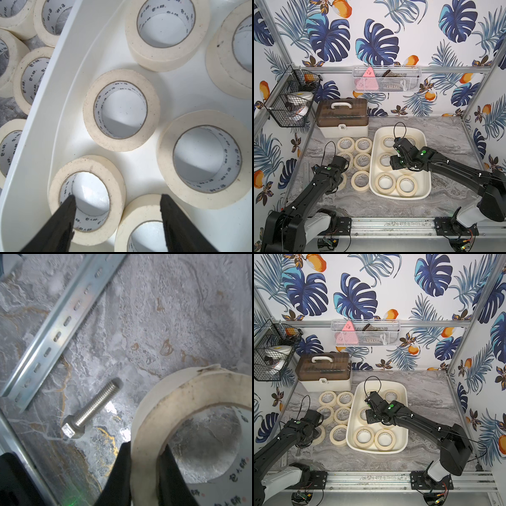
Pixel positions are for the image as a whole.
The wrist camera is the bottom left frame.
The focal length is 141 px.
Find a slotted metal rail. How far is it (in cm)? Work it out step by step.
Location: (60, 326)
Edges: (47, 316), (74, 333)
Size in the image = sqrt((74 - 47)^2 + (333 - 316)^2) = 32 px
True size ≈ 3.4 cm
Depth = focal length * true size / size in the image = 141 * 3.4 / 32 = 15.0 cm
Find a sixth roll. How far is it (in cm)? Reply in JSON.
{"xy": [198, 393], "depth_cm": 7.1}
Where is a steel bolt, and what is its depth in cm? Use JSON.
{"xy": [88, 409], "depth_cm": 14.1}
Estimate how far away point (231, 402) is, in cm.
7.3
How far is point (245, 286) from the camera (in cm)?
14.2
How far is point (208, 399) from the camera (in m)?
0.072
